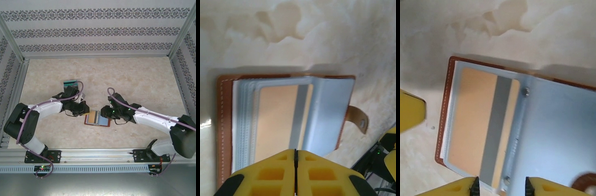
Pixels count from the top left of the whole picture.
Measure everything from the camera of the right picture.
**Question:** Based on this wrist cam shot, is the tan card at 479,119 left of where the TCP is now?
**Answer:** yep

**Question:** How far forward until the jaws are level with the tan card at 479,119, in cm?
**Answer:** 8.4cm from the fingertips.

